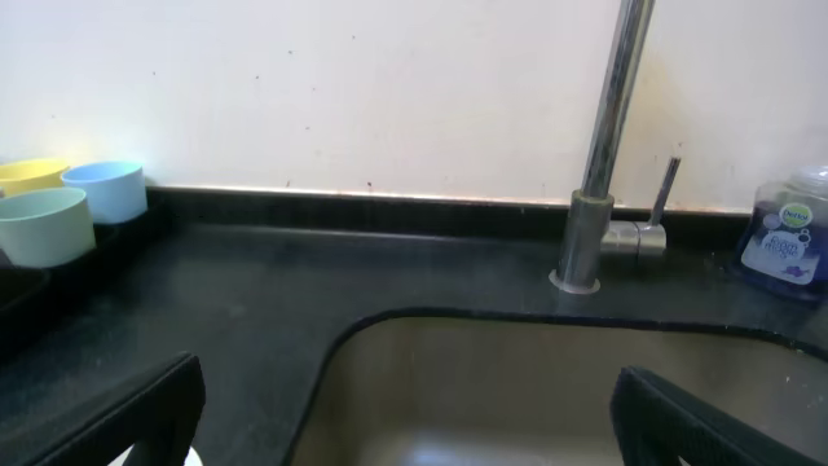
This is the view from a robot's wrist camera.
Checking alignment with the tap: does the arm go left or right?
right
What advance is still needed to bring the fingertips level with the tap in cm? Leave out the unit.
27.7
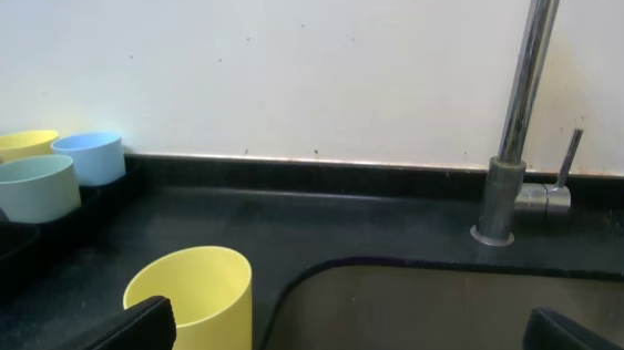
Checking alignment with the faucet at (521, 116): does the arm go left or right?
right
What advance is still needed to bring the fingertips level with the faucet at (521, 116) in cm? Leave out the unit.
27.7
